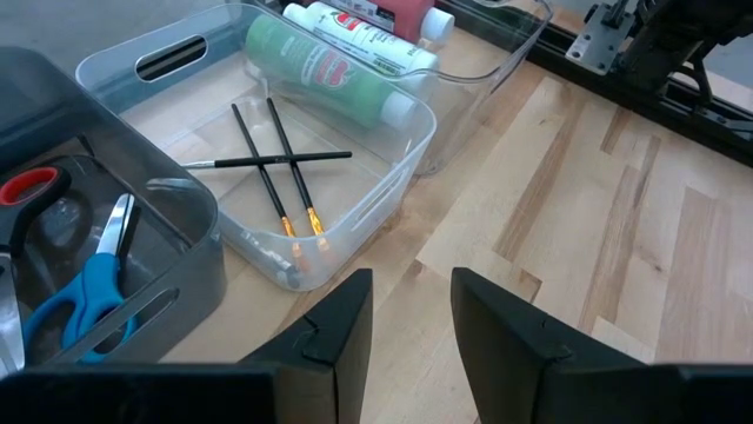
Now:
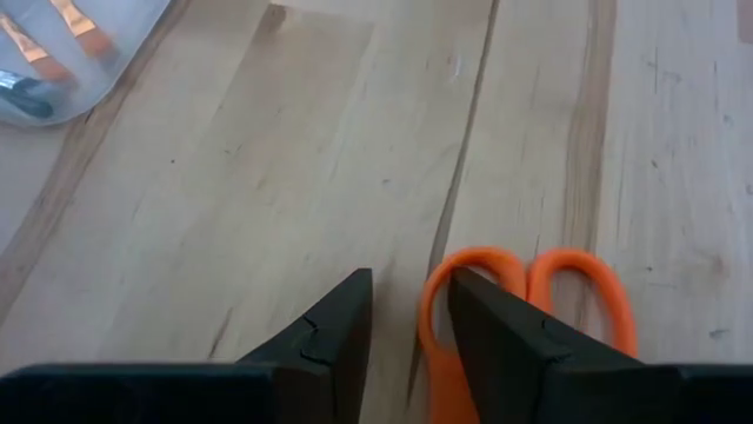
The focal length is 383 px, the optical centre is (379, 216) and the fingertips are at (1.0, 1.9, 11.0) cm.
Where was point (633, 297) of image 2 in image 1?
out of view
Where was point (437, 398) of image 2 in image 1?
out of view
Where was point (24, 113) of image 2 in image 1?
[287, 282]
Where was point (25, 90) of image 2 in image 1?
[291, 271]
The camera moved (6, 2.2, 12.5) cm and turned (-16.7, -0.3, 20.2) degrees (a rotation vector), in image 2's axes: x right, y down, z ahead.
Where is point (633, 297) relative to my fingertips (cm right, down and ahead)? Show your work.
Match in image 1: out of view, so can't triangulate
Estimated depth ≈ 10.0 cm
Right of the camera = (x - centre x) * depth / focal length = (633 - 379) * 10.0 / 383 = 6.6 cm
Down from the camera = (y - centre y) * depth / focal length = (297 - 216) * 10.0 / 383 = 2.1 cm
From the fingertips = (right, down, depth) - fingertips = (6.6, 2.1, 10.0) - (1.0, 1.9, 11.0) = (5.6, 0.2, -1.0) cm
Would closing now pinch that exact spot? no
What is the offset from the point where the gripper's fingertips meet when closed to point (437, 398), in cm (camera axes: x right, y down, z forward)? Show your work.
Match in image 1: out of view, so can't triangulate
Estimated depth ≈ 9.3 cm
Right of the camera = (x - centre x) * depth / focal length = (437 - 379) * 9.3 / 383 = 1.4 cm
Down from the camera = (y - centre y) * depth / focal length = (398 - 216) * 9.3 / 383 = 4.4 cm
From the fingertips = (right, down, depth) - fingertips = (1.4, 4.4, 9.3) - (1.0, 1.9, 11.0) = (0.4, 2.5, -1.7) cm
Would closing now pinch that exact spot? no
